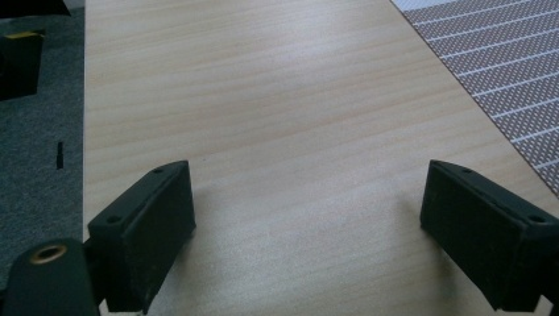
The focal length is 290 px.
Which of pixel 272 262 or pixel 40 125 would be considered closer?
pixel 272 262

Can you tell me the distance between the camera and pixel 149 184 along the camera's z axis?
7.2cm

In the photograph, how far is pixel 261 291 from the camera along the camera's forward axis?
9.0 centimetres

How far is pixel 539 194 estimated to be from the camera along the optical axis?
0.106 meters

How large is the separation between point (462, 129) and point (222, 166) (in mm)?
101

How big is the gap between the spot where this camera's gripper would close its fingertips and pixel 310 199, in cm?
1.2

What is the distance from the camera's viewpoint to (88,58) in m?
0.141

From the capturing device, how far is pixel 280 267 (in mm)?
94

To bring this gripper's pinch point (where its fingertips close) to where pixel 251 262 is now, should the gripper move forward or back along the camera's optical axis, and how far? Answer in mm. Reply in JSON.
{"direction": "back", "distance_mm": 19}

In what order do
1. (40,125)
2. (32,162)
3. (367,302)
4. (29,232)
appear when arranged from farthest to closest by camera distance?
1. (40,125)
2. (32,162)
3. (29,232)
4. (367,302)

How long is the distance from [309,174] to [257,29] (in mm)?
88

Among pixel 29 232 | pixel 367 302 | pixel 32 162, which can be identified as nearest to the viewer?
pixel 367 302

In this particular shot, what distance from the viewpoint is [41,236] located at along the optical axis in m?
0.750

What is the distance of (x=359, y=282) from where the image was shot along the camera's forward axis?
0.301 feet

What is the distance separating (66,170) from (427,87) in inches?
39.49

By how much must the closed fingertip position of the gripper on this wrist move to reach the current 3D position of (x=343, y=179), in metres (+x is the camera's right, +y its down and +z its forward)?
(0.015, 0.001, -0.004)

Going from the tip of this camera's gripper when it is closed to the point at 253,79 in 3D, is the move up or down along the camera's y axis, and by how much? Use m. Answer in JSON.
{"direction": "up", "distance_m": 0.044}

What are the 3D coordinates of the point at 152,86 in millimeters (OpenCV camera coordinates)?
(-59, -33, 132)

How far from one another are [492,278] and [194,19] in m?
0.167

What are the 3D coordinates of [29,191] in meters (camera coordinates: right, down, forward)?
(-0.717, 0.097, 0.813)

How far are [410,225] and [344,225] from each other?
2.3 centimetres

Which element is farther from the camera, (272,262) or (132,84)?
(132,84)

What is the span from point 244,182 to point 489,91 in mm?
119

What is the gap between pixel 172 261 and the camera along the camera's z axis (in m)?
0.075

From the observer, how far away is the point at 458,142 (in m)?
0.117

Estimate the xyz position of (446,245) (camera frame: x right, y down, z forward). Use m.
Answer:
(0.049, 0.026, 0.083)

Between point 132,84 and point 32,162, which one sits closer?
point 132,84
